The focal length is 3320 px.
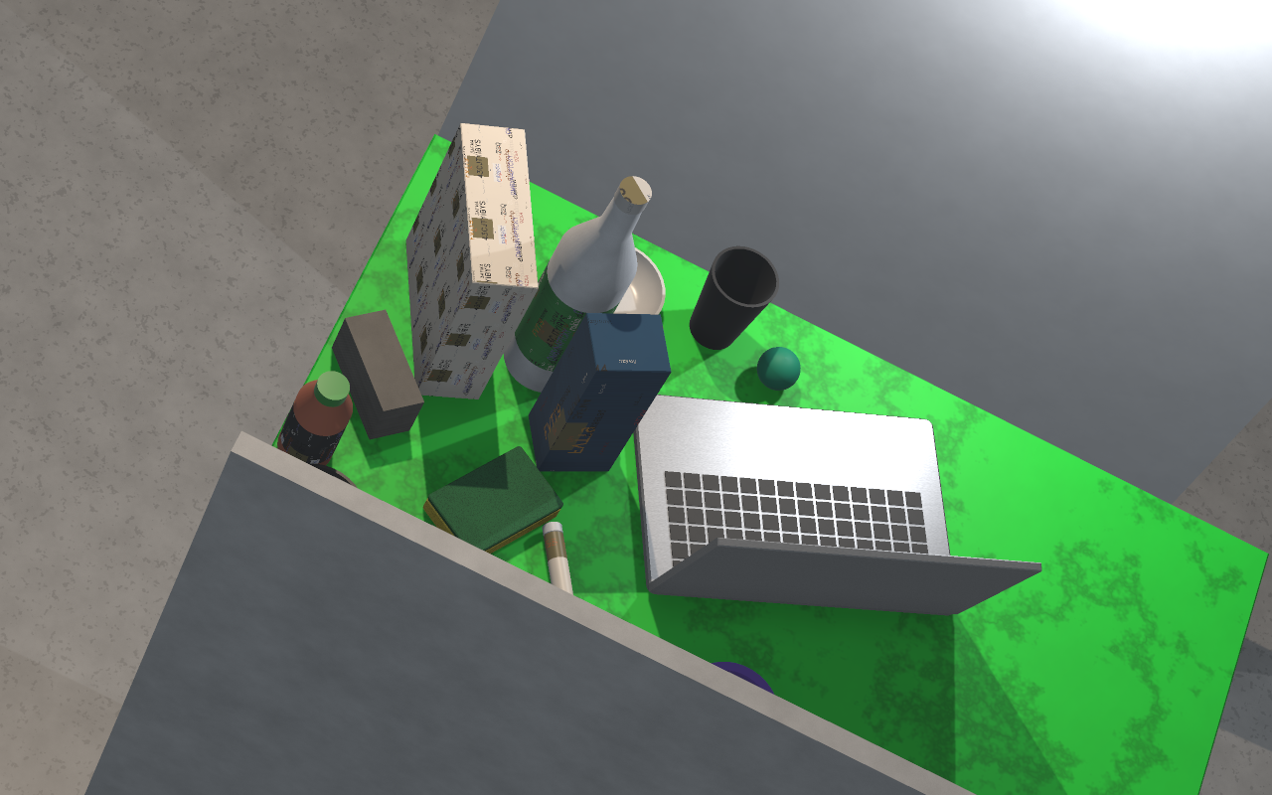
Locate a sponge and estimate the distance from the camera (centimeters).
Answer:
(495,502), 307.0 centimeters

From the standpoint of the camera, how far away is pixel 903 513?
3.219 m

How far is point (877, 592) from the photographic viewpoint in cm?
309.6

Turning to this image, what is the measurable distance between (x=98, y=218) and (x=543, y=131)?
65.7 centimetres

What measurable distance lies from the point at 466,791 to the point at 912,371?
1.227 metres

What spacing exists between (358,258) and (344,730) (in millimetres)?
1480

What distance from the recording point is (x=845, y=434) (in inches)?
127.75

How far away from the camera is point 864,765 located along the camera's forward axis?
253.7cm

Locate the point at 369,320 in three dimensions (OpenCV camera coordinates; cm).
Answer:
(-24.8, -7.2, 309.0)

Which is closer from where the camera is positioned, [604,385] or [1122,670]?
[604,385]

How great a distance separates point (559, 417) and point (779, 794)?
570 mm

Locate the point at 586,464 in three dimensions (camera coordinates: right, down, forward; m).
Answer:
(-0.046, 0.063, 3.133)

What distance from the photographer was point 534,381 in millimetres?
3161

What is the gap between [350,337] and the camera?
3081 millimetres

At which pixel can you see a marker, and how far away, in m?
[556,556], 3.070 m

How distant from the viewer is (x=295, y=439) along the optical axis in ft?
9.895

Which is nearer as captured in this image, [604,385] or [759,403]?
[604,385]

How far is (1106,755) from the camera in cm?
316.8

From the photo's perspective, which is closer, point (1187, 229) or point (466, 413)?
point (466, 413)
